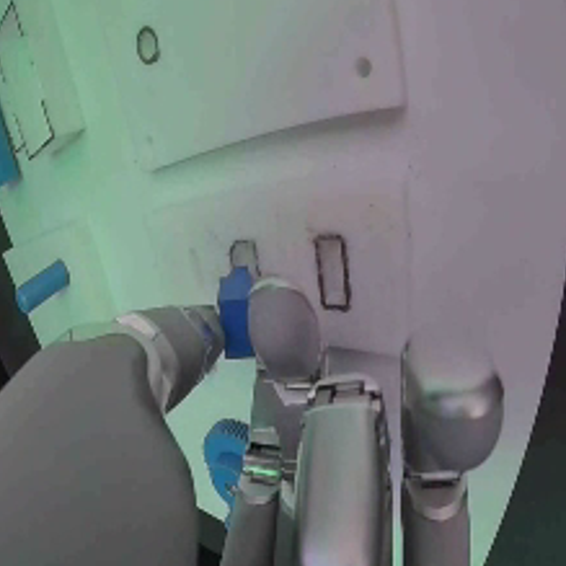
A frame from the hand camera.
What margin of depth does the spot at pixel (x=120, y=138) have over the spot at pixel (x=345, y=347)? 2.3 centimetres.
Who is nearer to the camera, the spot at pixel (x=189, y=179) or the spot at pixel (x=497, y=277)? The spot at pixel (x=497, y=277).
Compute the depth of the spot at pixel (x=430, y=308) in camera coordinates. 12.2 centimetres.
